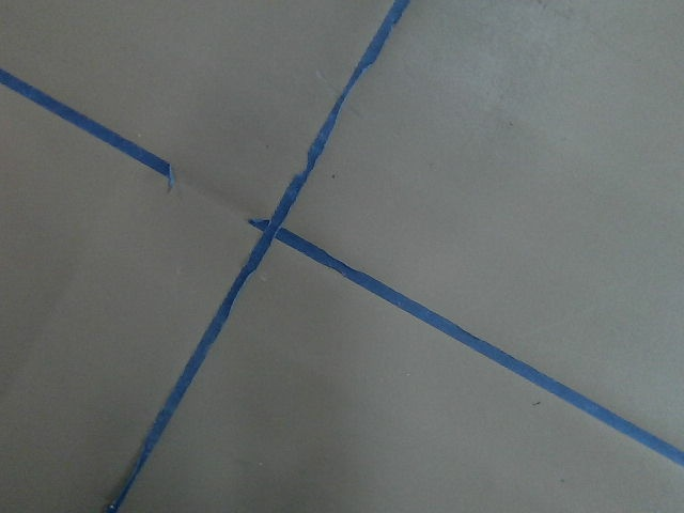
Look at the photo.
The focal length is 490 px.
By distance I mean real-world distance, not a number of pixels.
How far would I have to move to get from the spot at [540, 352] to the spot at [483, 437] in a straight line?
8 cm.
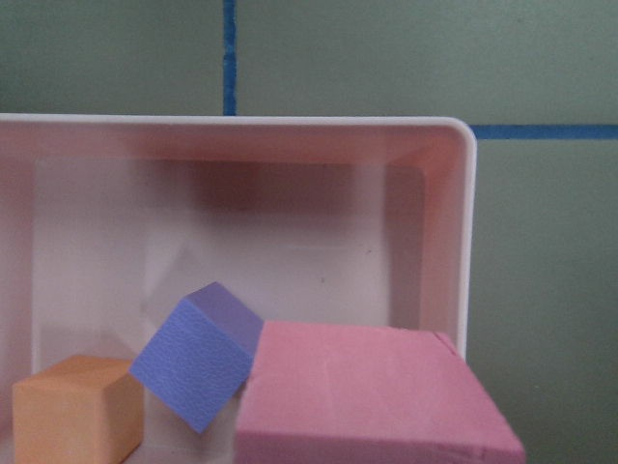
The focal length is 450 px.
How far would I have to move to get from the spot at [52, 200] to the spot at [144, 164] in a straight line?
8 cm.
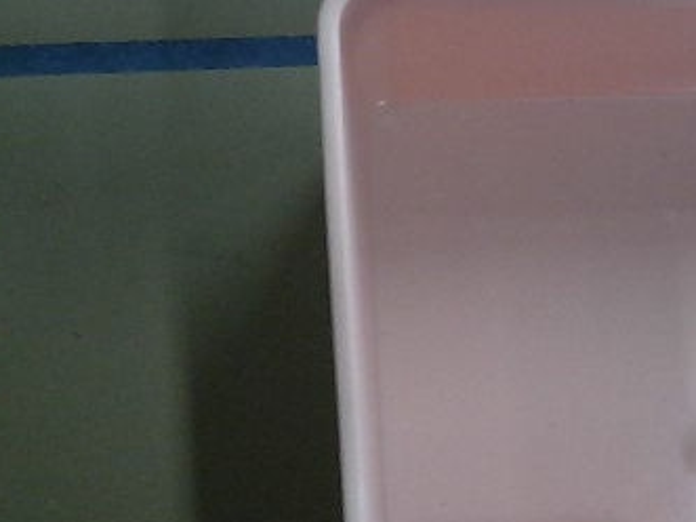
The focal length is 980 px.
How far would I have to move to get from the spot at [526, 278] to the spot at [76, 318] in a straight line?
14 cm.
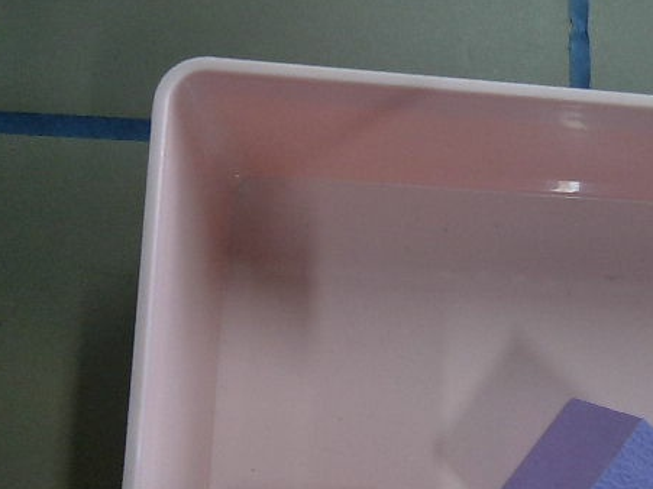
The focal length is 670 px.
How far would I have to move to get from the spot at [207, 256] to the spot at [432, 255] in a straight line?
10 cm.
